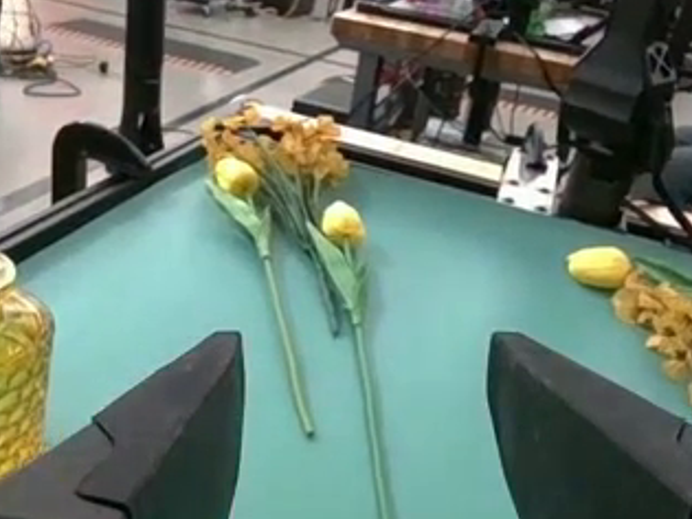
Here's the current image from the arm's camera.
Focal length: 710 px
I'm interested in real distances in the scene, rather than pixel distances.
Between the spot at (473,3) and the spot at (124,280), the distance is 62.8 in.
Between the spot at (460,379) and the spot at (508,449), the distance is 13.8 in.
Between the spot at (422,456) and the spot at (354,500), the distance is 2.0 in.
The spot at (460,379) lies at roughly 17.4 in from the camera.
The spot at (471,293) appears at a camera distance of 21.1 in.
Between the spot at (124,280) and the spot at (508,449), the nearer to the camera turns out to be the spot at (508,449).
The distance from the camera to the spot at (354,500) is 13.5 in.
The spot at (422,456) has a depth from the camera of 14.8 in.
